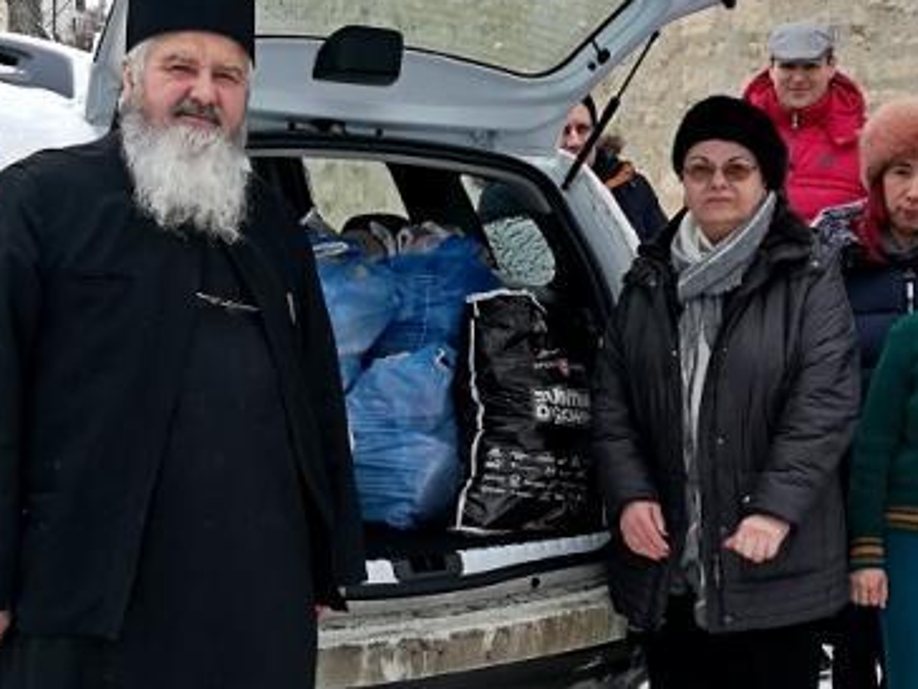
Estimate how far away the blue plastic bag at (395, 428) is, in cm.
356.4
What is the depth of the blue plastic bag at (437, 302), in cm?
375.0
